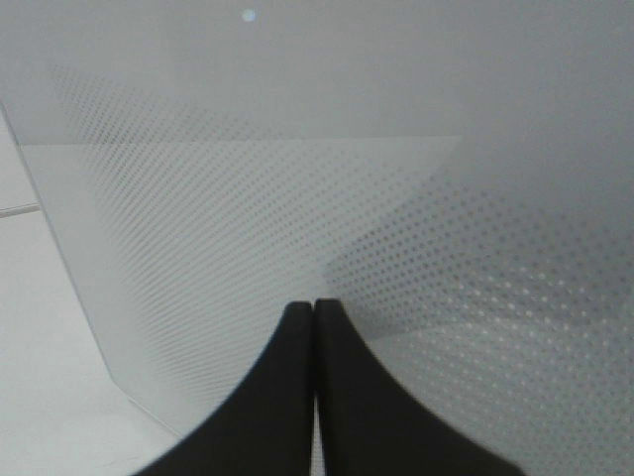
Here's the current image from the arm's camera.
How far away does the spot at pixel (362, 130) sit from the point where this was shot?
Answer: 10.8 cm
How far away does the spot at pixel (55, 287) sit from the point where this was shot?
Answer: 38.8 cm
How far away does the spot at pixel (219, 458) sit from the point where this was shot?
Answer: 6.1 cm
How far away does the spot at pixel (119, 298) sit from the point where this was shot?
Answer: 22.8 cm
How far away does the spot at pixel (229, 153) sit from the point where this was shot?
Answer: 13.6 cm
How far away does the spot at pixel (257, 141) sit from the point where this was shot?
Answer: 12.8 cm
